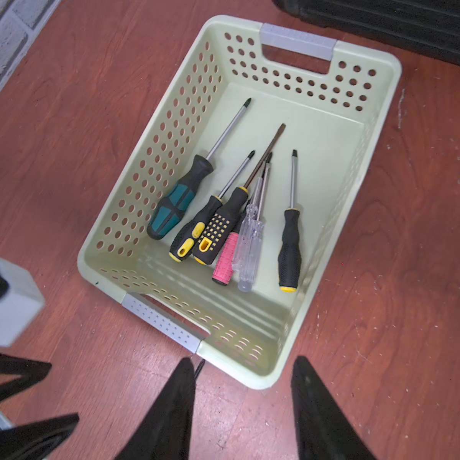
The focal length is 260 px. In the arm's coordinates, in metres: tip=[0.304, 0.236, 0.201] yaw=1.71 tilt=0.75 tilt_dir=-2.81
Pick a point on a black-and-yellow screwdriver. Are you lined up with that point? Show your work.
Black-and-yellow screwdriver: at (289, 256)
Where the gripper would land, going straight down: (279, 328)
Gap right in the picture ≈ 0.014 m
Gap up in the picture ≈ 0.069 m
Picture right, in the arm's axes = (cos(yaw), sin(yaw)) = (cos(1.71), sin(1.71)) = (-0.139, 0.990)
Picture up, in the arm's axes = (-sin(yaw), cos(yaw)) = (-0.990, -0.139)
Move = gap right × picture right + gap up × picture up = 0.014 × (-0.139, 0.990) + 0.069 × (-0.990, -0.139) = (-0.070, 0.004) m
Target = tip + move = (0.304, 0.236) + (-0.070, 0.004) = (0.234, 0.240) m
Length of the move = √((-0.070)² + 0.004²) = 0.070 m
Lined up (within 0.02 m)? 0.070 ≥ 0.02, so no
